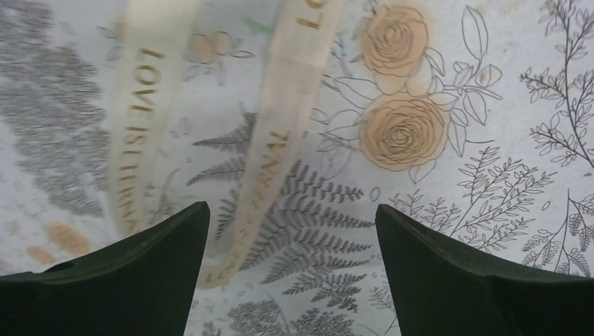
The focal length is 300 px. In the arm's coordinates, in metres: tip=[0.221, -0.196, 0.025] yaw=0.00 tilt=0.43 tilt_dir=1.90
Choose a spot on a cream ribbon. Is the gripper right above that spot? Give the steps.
Cream ribbon: at (160, 19)
Where the gripper would land: (299, 190)
Gap right in the picture ≈ -0.062 m
Gap up in the picture ≈ 0.084 m
Picture right, in the arm's axes = (cos(yaw), sin(yaw)) = (cos(0.00), sin(0.00)) = (1.000, 0.000)
Picture up, in the arm's axes = (-sin(yaw), cos(yaw)) = (0.000, 1.000)
Move = gap right × picture right + gap up × picture up = -0.062 × (1.000, 0.000) + 0.084 × (0.000, 1.000) = (-0.062, 0.084) m
New position = tip + move = (0.221, -0.196) + (-0.062, 0.084) = (0.159, -0.112) m
Length of the move = √((-0.062)² + 0.084²) = 0.104 m
Lined up (within 0.02 m)? 0.104 ≥ 0.02, so no
